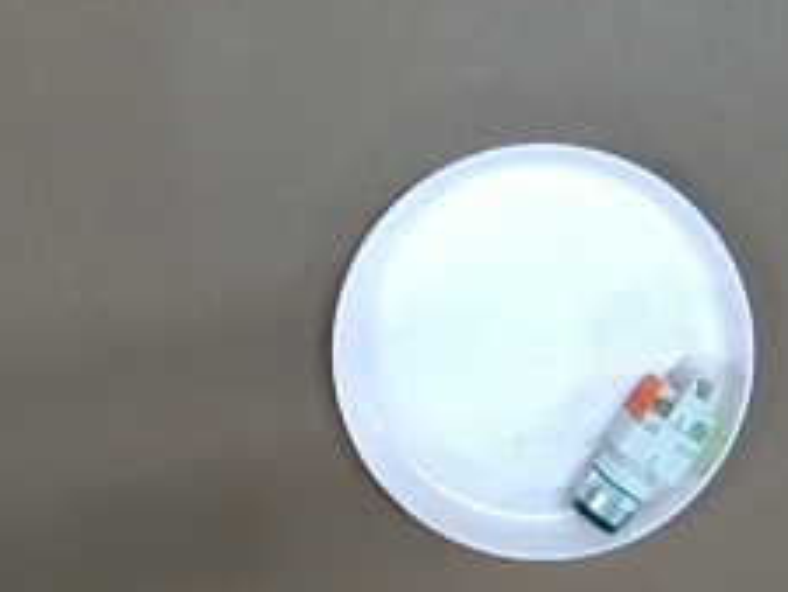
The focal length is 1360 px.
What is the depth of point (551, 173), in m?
0.604
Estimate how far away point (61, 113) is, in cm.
62.3
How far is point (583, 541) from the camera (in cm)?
60.3
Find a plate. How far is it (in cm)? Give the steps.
Location: (537, 274)
Opposite edges: (334, 352), (751, 352)
Apparent size = 751 − 334 = 417 px
Actual size ≈ 18.4 cm
Depth = focal length × actual size ÷ apparent size = 1360 × 18.4 ÷ 417 = 60.0 cm
